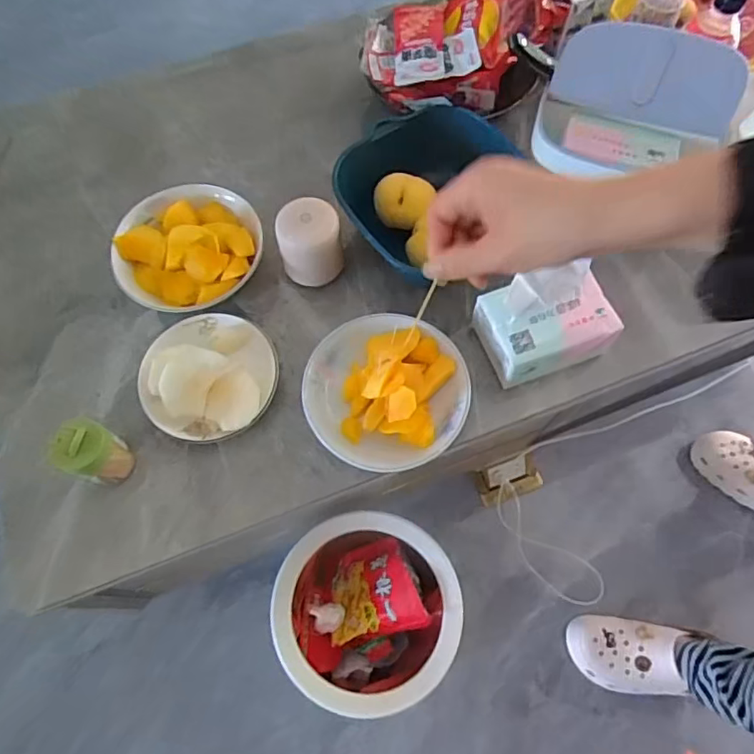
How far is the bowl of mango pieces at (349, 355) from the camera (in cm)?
60.7
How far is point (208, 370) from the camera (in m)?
0.591
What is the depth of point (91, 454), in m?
0.538
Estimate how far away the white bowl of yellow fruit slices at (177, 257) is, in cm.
66.2
